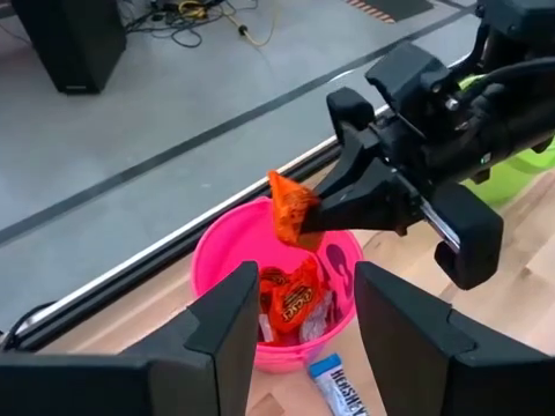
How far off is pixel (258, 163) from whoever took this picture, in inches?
69.4 inches
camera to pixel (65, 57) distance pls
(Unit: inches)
77.2 inches
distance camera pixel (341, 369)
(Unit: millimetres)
359 millimetres
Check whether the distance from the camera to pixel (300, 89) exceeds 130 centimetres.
Yes
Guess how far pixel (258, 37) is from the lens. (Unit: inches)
100.4 inches
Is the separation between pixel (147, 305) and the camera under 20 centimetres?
No
